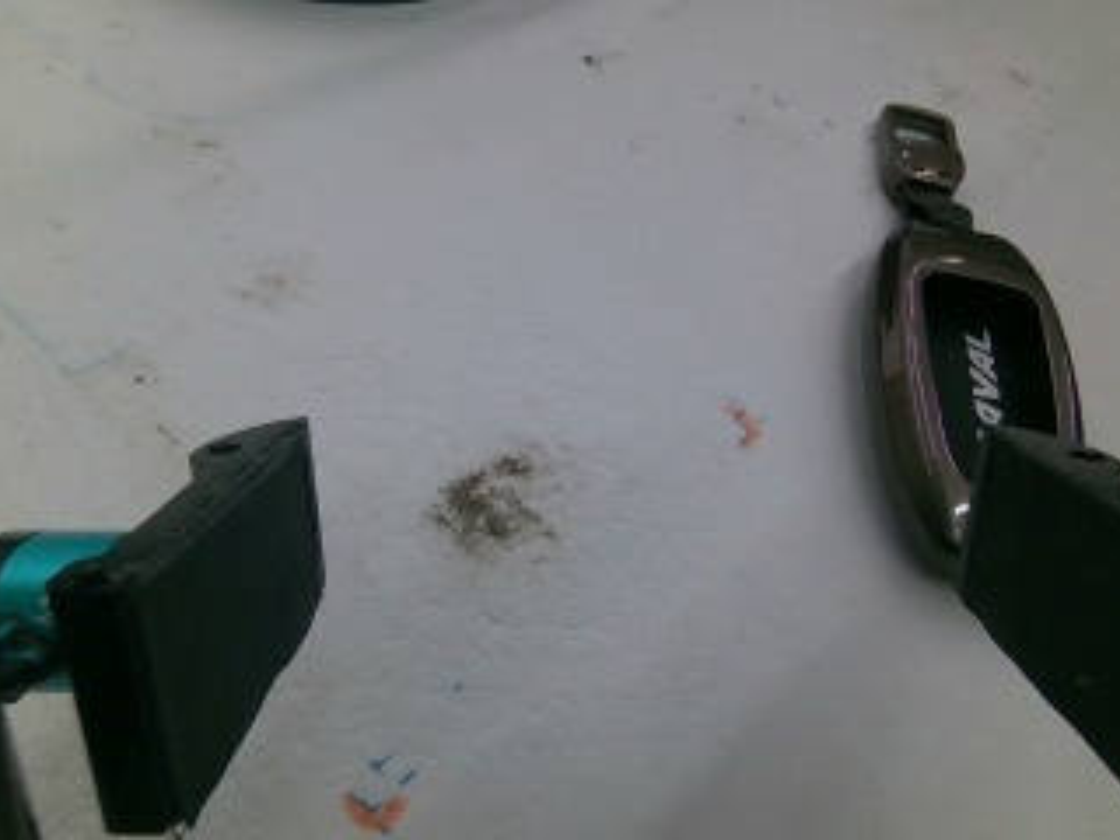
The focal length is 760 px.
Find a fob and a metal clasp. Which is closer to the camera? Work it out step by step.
Fob: at (967, 358), depth: about 16.1 cm
Metal clasp: at (922, 159), depth: about 20.8 cm
Depths: 16.1 < 20.8
Closer to the camera: fob
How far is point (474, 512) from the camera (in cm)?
14.5
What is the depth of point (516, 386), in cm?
16.2
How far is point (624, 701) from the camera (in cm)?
12.8
